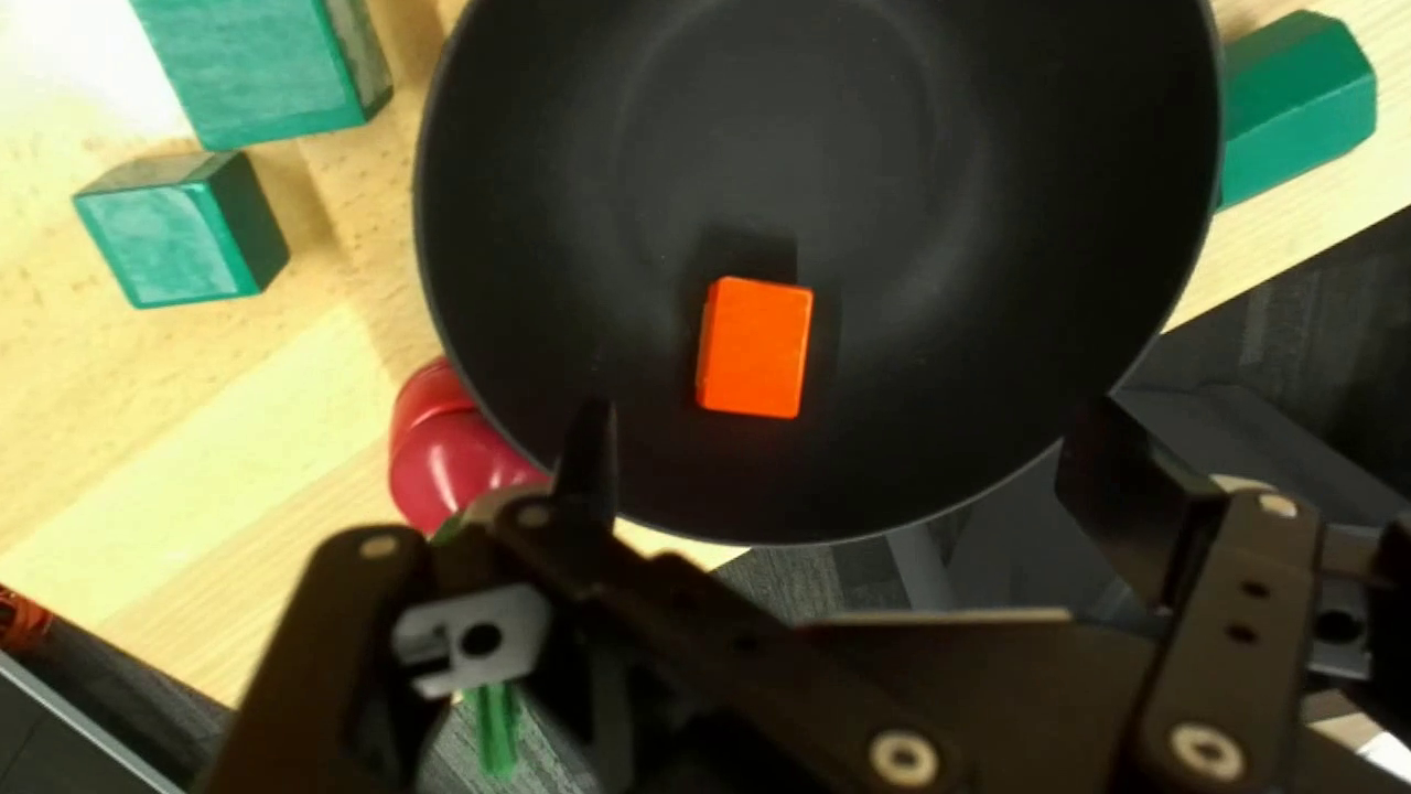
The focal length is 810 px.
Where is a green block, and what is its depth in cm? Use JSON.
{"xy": [173, 211], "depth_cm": 20.0}
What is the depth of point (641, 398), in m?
0.234
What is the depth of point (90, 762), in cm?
160.6
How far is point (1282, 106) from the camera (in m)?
0.195
